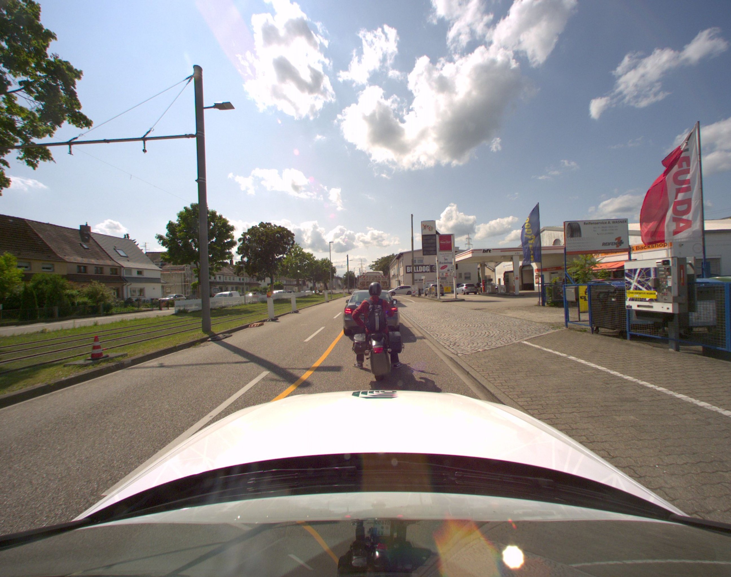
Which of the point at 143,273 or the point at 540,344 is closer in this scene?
the point at 540,344

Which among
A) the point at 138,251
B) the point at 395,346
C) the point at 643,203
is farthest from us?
the point at 138,251

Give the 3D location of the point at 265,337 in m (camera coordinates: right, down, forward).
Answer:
(-3.49, 1.66, 9.07)

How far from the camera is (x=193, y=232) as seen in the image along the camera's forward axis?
79.6ft

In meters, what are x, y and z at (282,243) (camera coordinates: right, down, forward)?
(-13.75, -6.66, 42.79)

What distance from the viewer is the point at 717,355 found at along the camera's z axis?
15.7ft

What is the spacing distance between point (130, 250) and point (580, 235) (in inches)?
2129

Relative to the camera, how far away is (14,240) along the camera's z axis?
27.3m

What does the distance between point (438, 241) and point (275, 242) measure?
80.0 ft

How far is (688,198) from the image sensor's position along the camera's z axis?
8.46 metres

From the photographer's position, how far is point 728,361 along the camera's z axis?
14.5 ft

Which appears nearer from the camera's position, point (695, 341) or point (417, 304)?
point (695, 341)

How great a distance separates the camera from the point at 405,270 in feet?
163

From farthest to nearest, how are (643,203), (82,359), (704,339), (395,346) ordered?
(643,203), (82,359), (704,339), (395,346)

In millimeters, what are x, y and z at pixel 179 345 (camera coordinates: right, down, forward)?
(-5552, 1691, 7932)

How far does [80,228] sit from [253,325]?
136 feet

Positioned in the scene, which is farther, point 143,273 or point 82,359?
point 143,273

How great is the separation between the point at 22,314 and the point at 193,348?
27649mm

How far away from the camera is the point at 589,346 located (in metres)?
5.75

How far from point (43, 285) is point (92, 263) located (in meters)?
13.1

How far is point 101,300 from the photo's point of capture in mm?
24178

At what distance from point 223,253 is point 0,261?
15349 millimetres

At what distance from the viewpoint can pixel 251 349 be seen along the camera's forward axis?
23.6 feet
